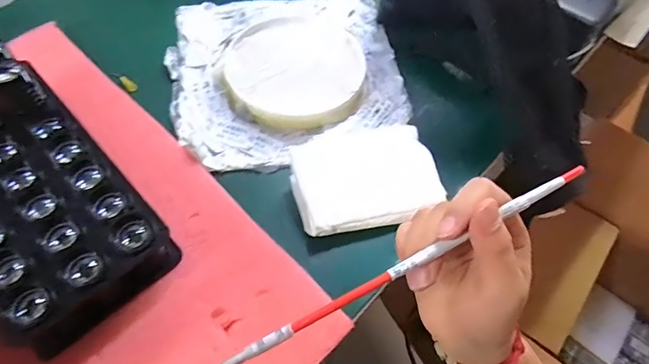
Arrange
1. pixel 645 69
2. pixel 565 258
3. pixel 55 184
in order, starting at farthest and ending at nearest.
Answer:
pixel 645 69 → pixel 565 258 → pixel 55 184

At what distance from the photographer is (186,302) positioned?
0.28m

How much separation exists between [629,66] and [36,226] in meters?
1.27

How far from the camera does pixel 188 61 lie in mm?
394

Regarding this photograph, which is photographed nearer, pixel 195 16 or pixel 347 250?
pixel 347 250

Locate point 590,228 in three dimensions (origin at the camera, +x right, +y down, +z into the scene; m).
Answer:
(0.492, 0.087, 0.827)

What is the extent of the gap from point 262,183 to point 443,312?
0.528 ft

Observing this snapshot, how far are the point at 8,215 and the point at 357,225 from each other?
0.22 metres

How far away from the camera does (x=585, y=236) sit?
0.82 m

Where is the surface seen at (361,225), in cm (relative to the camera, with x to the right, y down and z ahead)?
(2.6, 3.1, 31.4)

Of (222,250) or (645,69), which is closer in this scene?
(222,250)

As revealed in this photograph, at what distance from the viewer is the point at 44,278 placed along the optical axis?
9.75 inches

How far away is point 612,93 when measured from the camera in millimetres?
1160

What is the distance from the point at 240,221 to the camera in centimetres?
31.2

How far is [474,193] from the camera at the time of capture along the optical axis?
0.24 m

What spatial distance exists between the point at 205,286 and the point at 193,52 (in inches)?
8.74

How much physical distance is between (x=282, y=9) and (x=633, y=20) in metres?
0.35

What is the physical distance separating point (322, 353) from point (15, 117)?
0.26 meters

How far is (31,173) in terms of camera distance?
281mm

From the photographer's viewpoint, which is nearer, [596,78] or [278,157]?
[278,157]

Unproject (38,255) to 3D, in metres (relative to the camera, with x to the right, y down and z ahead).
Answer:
(-0.168, 0.043, 0.254)

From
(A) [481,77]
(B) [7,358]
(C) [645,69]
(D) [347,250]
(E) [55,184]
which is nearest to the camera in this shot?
(B) [7,358]

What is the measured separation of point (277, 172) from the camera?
13.51 inches
